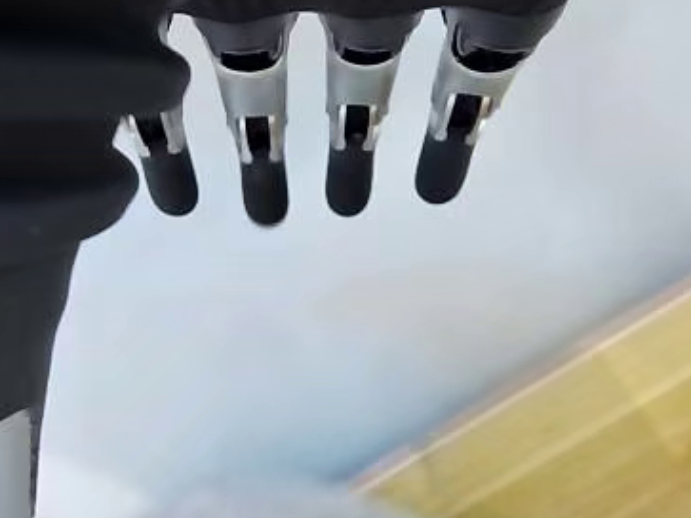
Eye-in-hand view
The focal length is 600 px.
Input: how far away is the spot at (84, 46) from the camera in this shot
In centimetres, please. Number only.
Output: 4.9
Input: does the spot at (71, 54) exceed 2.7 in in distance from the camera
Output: No.
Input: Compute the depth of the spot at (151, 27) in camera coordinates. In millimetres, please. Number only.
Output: 54
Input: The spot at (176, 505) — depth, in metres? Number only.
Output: 0.200
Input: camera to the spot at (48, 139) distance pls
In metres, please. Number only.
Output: 0.051
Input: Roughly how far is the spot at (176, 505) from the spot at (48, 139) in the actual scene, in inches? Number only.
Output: 7.1
